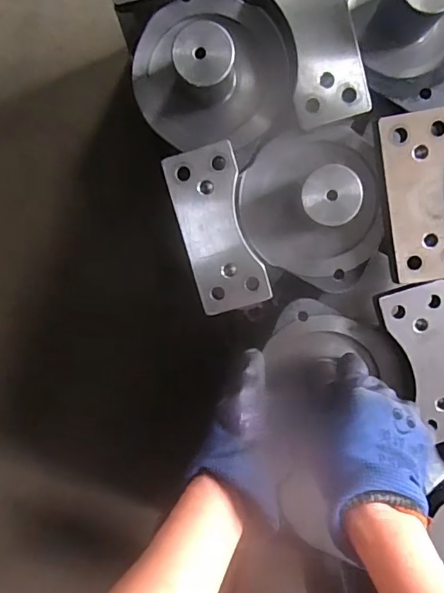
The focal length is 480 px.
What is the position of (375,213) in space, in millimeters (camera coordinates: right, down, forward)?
(141, -77, 442)

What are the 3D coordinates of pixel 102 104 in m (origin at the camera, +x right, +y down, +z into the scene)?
(-0.214, -0.343, 0.853)

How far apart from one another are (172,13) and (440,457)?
1.671 ft

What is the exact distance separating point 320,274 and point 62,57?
0.73m

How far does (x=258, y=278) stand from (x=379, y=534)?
0.707 ft

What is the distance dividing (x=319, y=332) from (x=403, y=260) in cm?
10.1

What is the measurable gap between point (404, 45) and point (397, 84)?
0.109 ft

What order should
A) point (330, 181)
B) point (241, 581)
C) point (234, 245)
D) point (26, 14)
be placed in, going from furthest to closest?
point (241, 581)
point (26, 14)
point (234, 245)
point (330, 181)

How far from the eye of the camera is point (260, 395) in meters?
0.42

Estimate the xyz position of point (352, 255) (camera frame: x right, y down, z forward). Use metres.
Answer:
(0.121, -0.038, 0.447)

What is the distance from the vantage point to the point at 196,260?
427mm

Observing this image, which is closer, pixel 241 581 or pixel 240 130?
pixel 240 130

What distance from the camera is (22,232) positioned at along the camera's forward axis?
3.772 feet

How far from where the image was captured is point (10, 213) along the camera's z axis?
3.647ft

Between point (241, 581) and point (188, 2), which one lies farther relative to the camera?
point (241, 581)

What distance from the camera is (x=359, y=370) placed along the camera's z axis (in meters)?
0.39

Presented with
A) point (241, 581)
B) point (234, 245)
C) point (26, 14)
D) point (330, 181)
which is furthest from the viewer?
point (241, 581)

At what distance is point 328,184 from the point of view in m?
0.39

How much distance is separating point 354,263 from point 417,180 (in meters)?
0.09

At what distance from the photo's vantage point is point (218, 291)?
43.5cm

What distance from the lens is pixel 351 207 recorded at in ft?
1.28

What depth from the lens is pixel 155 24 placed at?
430 mm

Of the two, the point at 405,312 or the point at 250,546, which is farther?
the point at 250,546
